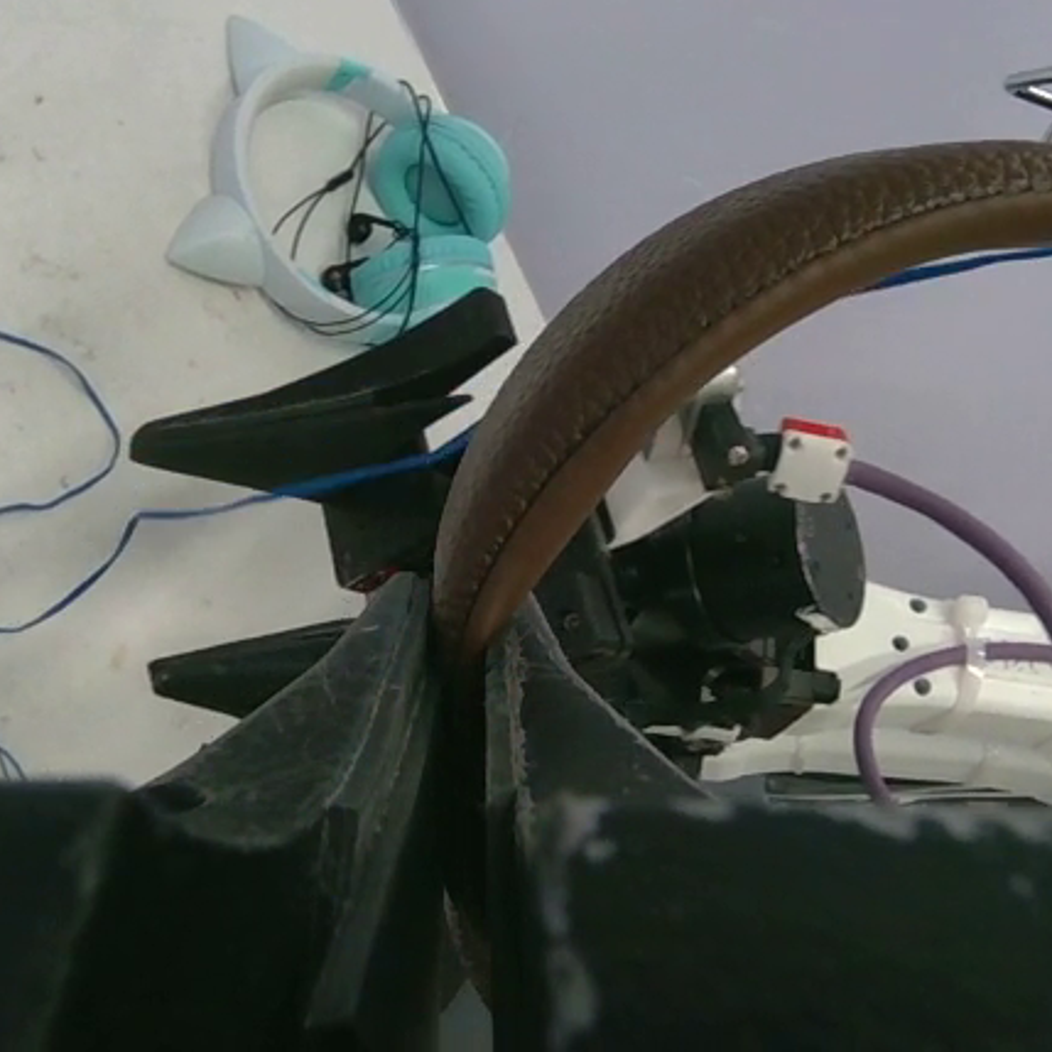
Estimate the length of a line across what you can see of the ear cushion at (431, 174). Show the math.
Actual size ≈ 8.5 cm
Edge pixels: (369, 167), (508, 183)
Size in pixels = sqrt((508 - 369)^2 + (183 - 167)^2) = 140 px
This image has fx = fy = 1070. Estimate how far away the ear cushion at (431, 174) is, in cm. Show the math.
Depth = focal length * actual size / size in pixels = 1070 * 8.5 / 140 = 65.0 cm
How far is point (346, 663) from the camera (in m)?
0.107
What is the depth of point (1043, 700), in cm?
43.2
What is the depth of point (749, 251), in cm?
11.5
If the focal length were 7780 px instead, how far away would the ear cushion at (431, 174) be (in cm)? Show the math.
Depth = focal length * actual size / size in pixels = 7780 * 8.5 / 140 = 472.4 cm
